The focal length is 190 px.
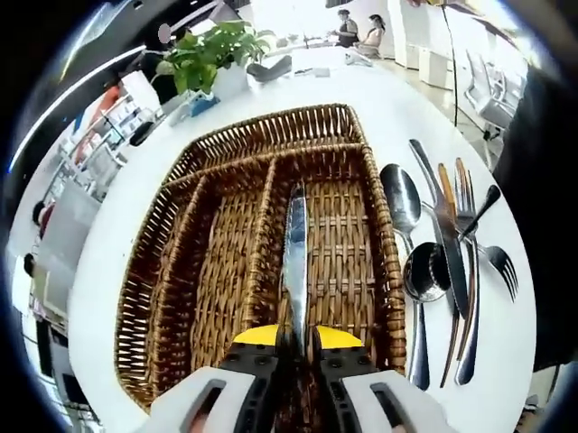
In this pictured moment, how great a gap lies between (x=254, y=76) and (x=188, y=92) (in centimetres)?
24.4

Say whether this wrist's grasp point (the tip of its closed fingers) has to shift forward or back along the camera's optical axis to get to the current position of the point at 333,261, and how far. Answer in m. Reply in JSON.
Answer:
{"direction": "forward", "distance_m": 0.025}

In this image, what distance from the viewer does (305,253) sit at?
14.8 centimetres

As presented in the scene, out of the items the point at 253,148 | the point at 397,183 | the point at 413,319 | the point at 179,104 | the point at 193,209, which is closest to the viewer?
the point at 413,319

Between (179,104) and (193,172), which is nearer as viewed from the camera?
(193,172)

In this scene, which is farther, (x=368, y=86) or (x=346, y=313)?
(x=368, y=86)

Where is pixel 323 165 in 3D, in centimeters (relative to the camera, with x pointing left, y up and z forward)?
(-2.3, 6.3, 17.2)

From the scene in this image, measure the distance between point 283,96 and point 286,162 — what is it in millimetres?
341

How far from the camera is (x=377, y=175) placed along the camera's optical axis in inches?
4.90

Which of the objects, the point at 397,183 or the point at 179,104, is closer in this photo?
the point at 397,183

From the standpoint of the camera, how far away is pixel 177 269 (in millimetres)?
142

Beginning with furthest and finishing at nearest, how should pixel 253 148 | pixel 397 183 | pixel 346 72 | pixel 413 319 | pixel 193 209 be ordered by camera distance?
pixel 346 72 → pixel 253 148 → pixel 193 209 → pixel 397 183 → pixel 413 319

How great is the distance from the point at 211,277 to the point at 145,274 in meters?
0.099

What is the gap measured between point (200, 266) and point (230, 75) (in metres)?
0.644

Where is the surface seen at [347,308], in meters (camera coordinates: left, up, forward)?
(-0.035, -0.056, 0.128)

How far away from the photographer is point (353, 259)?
0.146 meters

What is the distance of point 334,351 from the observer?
0.075 meters

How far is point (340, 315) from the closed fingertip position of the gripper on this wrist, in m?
0.034

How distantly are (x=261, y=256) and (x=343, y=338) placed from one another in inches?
2.91

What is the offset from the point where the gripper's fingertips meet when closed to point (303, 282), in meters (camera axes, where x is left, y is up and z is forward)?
(-0.006, 0.013, 0.012)

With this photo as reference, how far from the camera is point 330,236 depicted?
0.528ft

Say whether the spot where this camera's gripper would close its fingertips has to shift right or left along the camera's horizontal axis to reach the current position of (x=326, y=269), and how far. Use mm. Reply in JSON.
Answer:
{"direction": "right", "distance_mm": 24}

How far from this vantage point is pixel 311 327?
4.88 inches

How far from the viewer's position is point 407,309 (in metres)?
0.120

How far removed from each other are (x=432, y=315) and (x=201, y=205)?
9.31 inches

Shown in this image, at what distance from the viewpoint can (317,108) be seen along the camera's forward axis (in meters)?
0.204

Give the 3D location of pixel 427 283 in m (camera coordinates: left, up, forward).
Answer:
(-0.089, -0.035, 0.106)
